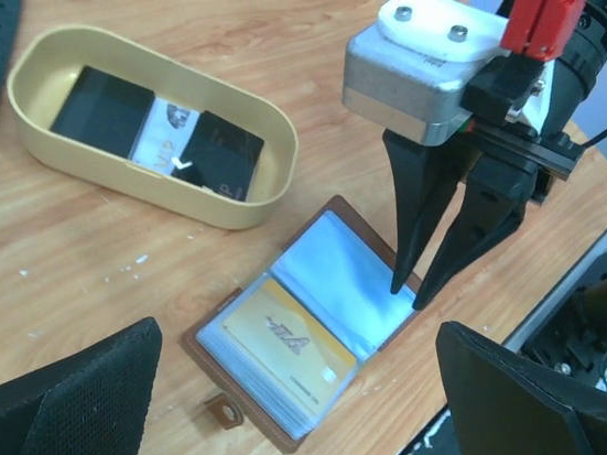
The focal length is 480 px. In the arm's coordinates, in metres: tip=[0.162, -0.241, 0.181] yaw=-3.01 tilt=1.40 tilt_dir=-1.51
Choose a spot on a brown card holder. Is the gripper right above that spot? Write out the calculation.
Brown card holder: at (232, 404)
Spot straight below the gripper: (196, 425)
Error right in the picture ≈ 0.021 m
Error up in the picture ≈ 0.013 m
Picture right, in the arm's axes = (cos(yaw), sin(yaw)) = (cos(-3.01), sin(-3.01)) = (-0.991, -0.131)
Picture up, in the arm's axes = (-sin(yaw), cos(yaw)) = (0.131, -0.991)
Move = error right * picture right + error up * picture up = 0.021 * (-0.991, -0.131) + 0.013 * (0.131, -0.991) = (-0.019, -0.016) m
Target = tip + move = (0.162, -0.241) + (-0.019, -0.016) = (0.143, -0.257) m
Distance to move = sqrt((-0.019)^2 + (-0.016)^2) = 0.025 m
Lined up (within 0.02 m)? 0.025 >= 0.02, so no
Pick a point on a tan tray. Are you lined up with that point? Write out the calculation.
Tan tray: at (67, 49)
Spot straight below the gripper: (196, 425)
Error right in the picture ≈ -0.129 m
Error up in the picture ≈ 0.239 m
Picture right, in the arm's axes = (cos(yaw), sin(yaw)) = (cos(-3.01), sin(-3.01)) = (-0.991, -0.131)
Picture up, in the arm's axes = (-sin(yaw), cos(yaw)) = (0.131, -0.991)
Move = error right * picture right + error up * picture up = -0.129 * (-0.991, -0.131) + 0.239 * (0.131, -0.991) = (0.159, -0.220) m
Target = tip + move = (0.162, -0.241) + (0.159, -0.220) = (0.321, -0.461) m
Distance to move = sqrt(0.159^2 + (-0.220)^2) = 0.271 m
Lined up (within 0.02 m)? 0.271 >= 0.02, so no
